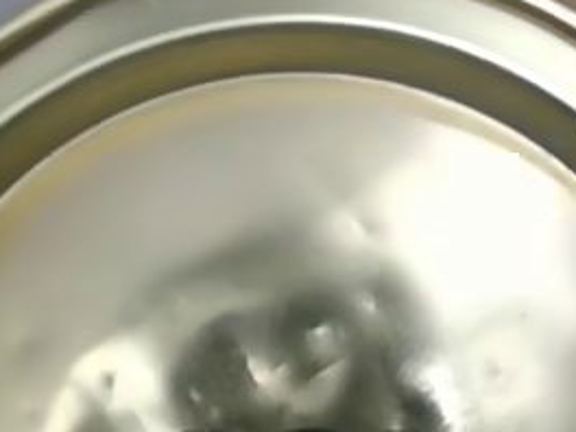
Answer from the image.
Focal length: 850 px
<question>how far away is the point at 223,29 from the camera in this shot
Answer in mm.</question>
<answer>152 millimeters</answer>
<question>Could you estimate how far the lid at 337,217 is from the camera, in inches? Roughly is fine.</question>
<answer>6 inches</answer>
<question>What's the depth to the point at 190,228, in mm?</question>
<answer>154 millimeters</answer>
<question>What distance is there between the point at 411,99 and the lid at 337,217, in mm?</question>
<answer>25 millimeters</answer>
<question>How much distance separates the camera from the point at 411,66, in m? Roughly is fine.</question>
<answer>0.15 meters</answer>
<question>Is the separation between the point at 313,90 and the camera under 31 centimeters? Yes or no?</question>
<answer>yes</answer>
